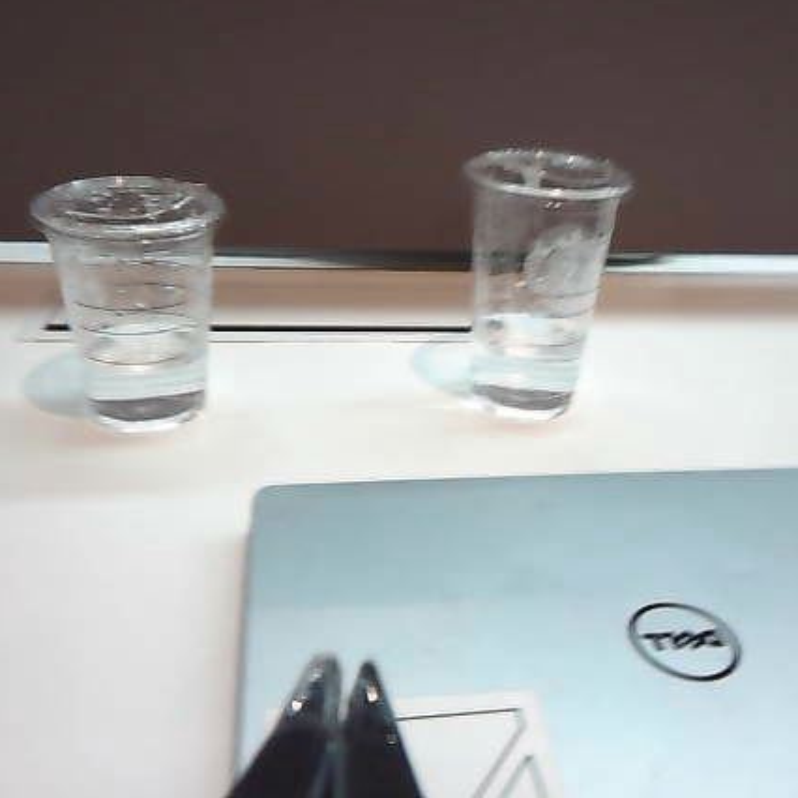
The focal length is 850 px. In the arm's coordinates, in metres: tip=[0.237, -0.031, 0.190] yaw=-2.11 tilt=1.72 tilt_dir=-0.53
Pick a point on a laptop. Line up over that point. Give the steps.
Laptop: pixel (602, 619)
Spot straight below the gripper: below the image
Offset right in the image ≈ 0.081 m
Offset up in the image ≈ 0.198 m
Image right, in the arm's axes = (cos(yaw), sin(yaw)) = (cos(-2.11), sin(-2.11)) = (-0.513, -0.858)
Image up, in the arm's axes = (-sin(yaw), cos(yaw)) = (0.858, -0.513)
Move = offset right × image right + offset up × image up = 0.081 × (-0.513, -0.858) + 0.198 × (0.858, -0.513) = (0.128, -0.171) m
Goal = tip + move = (0.237, -0.031) + (0.128, -0.171) = (0.365, -0.202) m
Length of the move = √(0.128² + (-0.171)²) = 0.214 m
Lined up already (within 0.02 m)? 0.214 ≥ 0.02, so no
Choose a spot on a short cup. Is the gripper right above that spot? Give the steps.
Short cup: pixel (130, 300)
Spot straight below the gripper: below the image
Offset right in the image ≈ -0.146 m
Offset up in the image ≈ 0.343 m
Image right, in the arm's axes = (cos(yaw), sin(yaw)) = (cos(-2.11), sin(-2.11)) = (-0.513, -0.858)
Image up, in the arm's axes = (-sin(yaw), cos(yaw)) = (0.858, -0.513)
Move = offset right × image right + offset up × image up = -0.146 × (-0.513, -0.858) + 0.343 × (0.858, -0.513) = (0.369, -0.051) m
Goal = tip + move = (0.237, -0.031) + (0.369, -0.051) = (0.606, -0.082) m
Length of the move = √(0.369² + (-0.051)²) = 0.373 m
Lined up (within 0.02 m)? 0.373 ≥ 0.02, so no
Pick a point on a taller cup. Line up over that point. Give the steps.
Taller cup: pixel (544, 280)
Spot straight below the gripper: below the image
Offset right in the image ≈ 0.072 m
Offset up in the image ≈ 0.380 m
Image right, in the arm's axes = (cos(yaw), sin(yaw)) = (cos(-2.11), sin(-2.11)) = (-0.513, -0.858)
Image up, in the arm's axes = (-sin(yaw), cos(yaw)) = (0.858, -0.513)
Move = offset right × image right + offset up × image up = 0.072 × (-0.513, -0.858) + 0.380 × (0.858, -0.513) = (0.289, -0.257) m
Goal = tip + move = (0.237, -0.031) + (0.289, -0.257) = (0.526, -0.288) m
Length of the move = √(0.289² + (-0.257)²) = 0.387 m
Lined up already (within 0.02 m)? 0.387 ≥ 0.02, so no
